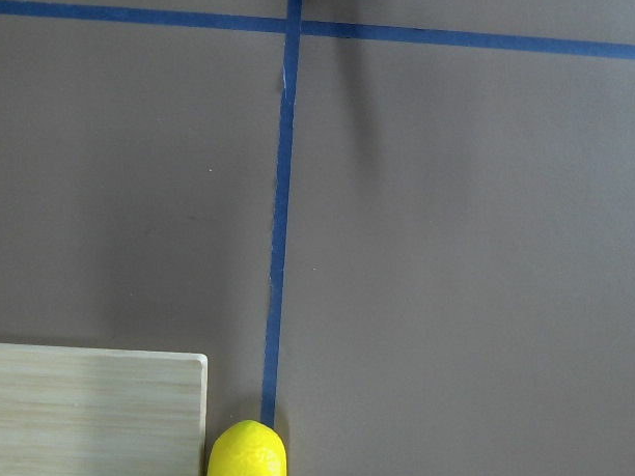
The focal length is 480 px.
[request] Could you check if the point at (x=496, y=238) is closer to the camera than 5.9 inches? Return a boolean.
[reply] False
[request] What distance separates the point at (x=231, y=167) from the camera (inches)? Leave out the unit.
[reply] 13.5
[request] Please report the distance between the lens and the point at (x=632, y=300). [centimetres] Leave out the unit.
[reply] 35.0
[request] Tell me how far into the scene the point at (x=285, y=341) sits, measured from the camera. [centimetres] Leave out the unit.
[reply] 34.8
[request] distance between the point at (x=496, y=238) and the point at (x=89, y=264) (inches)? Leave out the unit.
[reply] 11.6
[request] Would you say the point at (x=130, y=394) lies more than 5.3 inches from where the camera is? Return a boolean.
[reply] True
